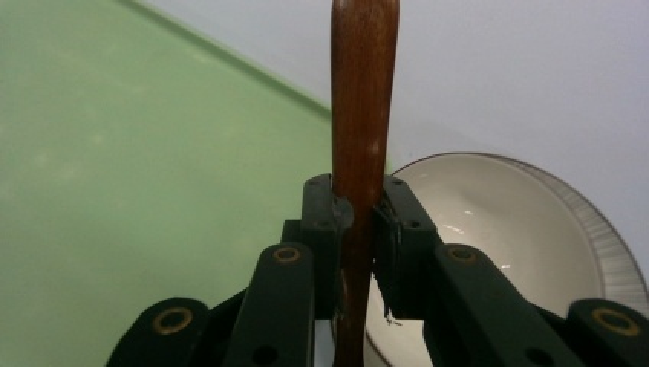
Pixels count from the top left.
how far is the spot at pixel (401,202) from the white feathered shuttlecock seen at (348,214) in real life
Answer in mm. can't see any white feathered shuttlecock
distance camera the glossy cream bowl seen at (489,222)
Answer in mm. approximately 205 millimeters
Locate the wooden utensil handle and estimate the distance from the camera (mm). (362,115), 75 millimeters
